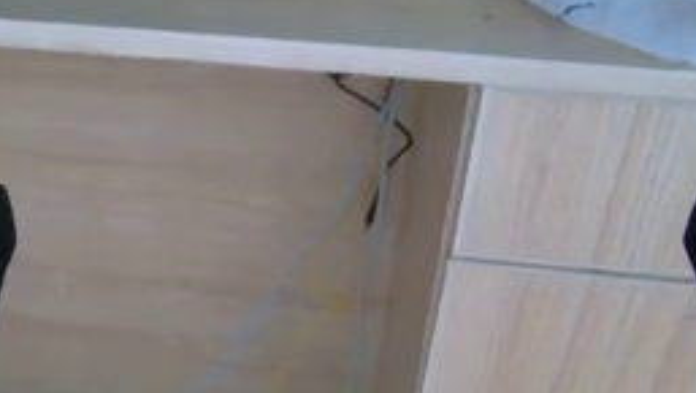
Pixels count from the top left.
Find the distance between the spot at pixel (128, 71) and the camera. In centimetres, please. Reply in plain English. Measured from the camera, the spot at pixel (128, 71) is 103.4 centimetres away.
